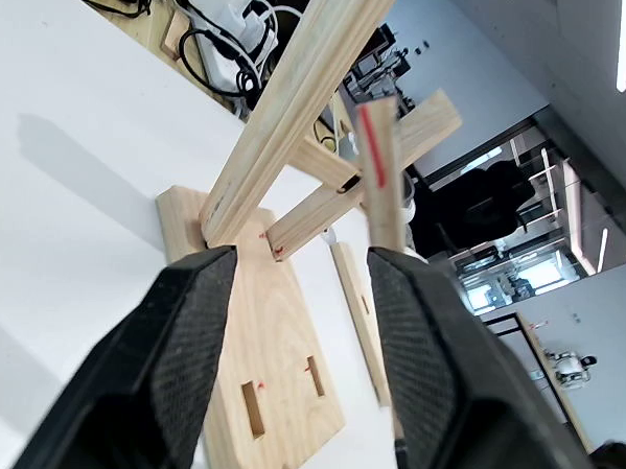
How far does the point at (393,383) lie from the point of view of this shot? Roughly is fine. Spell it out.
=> three inches
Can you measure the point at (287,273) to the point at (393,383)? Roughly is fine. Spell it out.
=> ten inches
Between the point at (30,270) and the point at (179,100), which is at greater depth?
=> the point at (179,100)
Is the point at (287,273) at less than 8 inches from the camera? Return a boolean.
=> false
